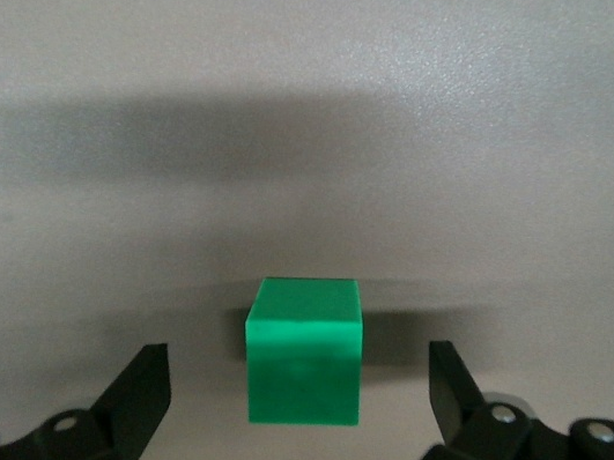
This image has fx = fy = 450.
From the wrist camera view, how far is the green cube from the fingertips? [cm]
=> 2.9
